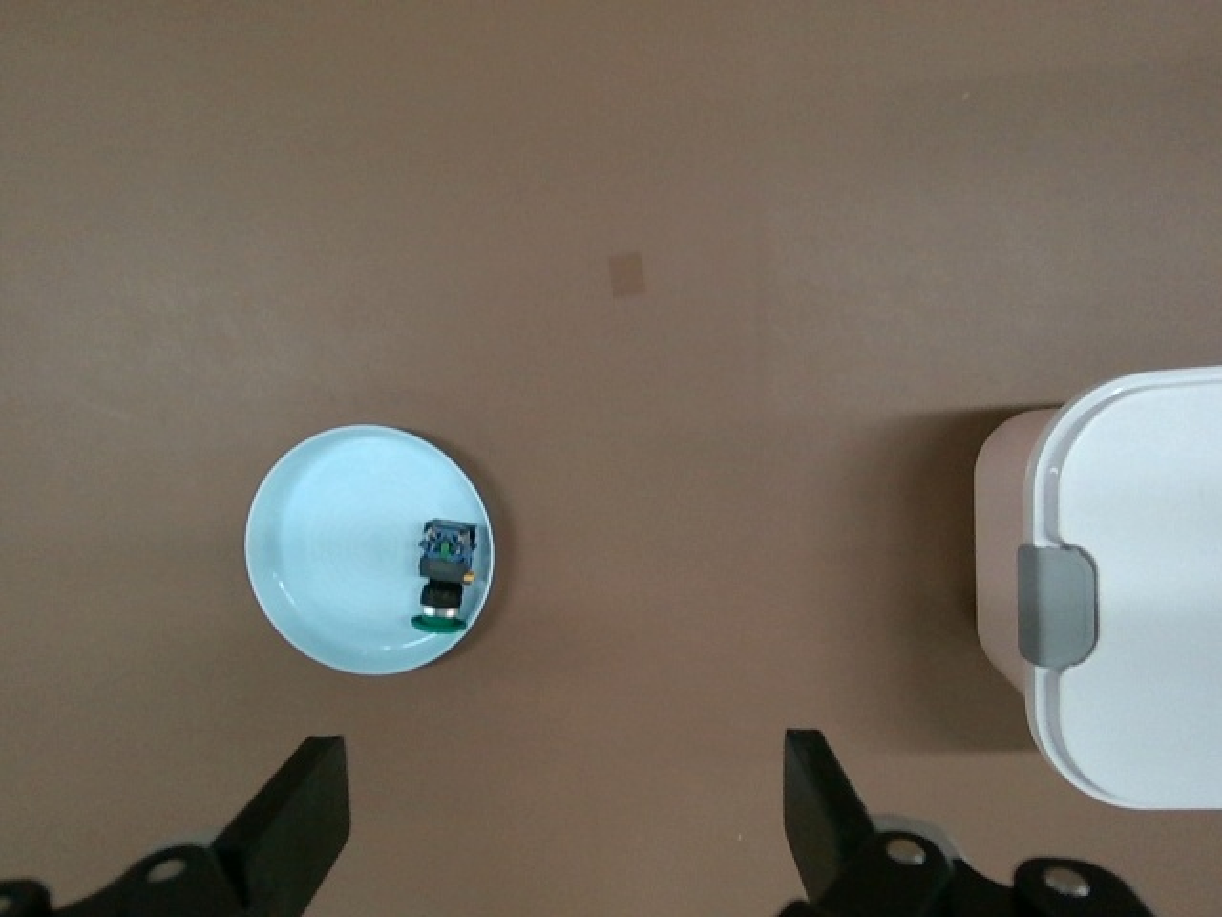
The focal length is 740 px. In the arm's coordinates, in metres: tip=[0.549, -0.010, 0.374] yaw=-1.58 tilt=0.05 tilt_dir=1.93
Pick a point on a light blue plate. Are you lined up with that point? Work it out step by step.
Light blue plate: pixel (340, 511)
Going straight down, the gripper lands at: (629, 496)
Error right in the picture ≈ -0.216 m
Error up in the picture ≈ -0.009 m
Picture right, in the arm's axes = (cos(yaw), sin(yaw)) = (cos(-1.58), sin(-1.58)) = (-0.009, -1.000)
Picture up, in the arm's axes = (-sin(yaw), cos(yaw)) = (1.000, -0.009)
Move = error right × picture right + error up × picture up = -0.216 × (-0.009, -1.000) + (-0.009) × (1.000, -0.009) = (-0.007, 0.216) m
Target = tip + move = (0.549, -0.010) + (-0.007, 0.216) = (0.542, 0.206) m
Length of the move = √((-0.007)² + 0.216²) = 0.216 m
Lined up (within 0.02 m)? 0.216 ≥ 0.02, so no
